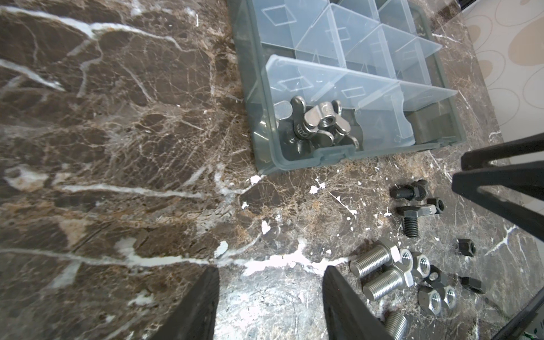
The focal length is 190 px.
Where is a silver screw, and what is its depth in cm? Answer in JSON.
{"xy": [384, 254], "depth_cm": 19.2}
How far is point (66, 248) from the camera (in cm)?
10.9
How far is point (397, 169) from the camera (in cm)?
26.1
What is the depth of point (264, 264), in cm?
15.6
